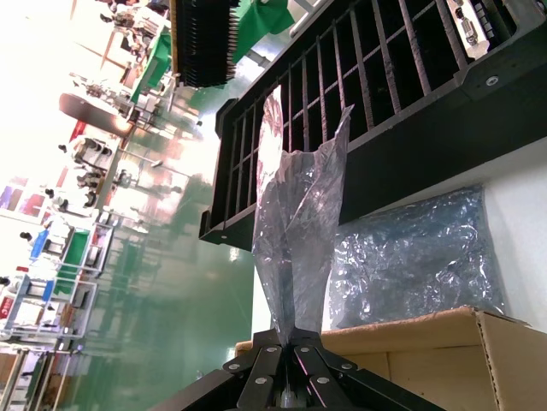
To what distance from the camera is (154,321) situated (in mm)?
3672

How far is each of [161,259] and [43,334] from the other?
10.604 feet

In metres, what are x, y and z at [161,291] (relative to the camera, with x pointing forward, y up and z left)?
(3.776, -0.987, 1.232)

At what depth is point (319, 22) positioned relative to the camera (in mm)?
584

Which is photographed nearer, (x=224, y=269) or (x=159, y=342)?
(x=224, y=269)

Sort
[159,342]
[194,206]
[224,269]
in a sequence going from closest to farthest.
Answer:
[224,269], [159,342], [194,206]

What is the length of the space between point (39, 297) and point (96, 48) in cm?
465.9

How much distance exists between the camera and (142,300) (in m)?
4.199

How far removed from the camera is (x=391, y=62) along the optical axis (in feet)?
1.416

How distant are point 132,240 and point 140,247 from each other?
539 millimetres

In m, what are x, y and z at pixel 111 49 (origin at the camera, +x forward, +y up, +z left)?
(6.362, 2.956, 3.056)

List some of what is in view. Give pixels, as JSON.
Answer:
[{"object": "held packaging", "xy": [295, 232]}, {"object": "black container", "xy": [359, 112]}]

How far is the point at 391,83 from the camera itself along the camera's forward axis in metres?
0.418

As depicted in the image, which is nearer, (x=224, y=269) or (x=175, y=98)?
(x=224, y=269)

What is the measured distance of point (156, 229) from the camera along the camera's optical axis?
15.075ft

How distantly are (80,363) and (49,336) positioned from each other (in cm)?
73.9

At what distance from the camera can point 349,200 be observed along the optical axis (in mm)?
494

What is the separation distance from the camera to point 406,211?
48.0cm
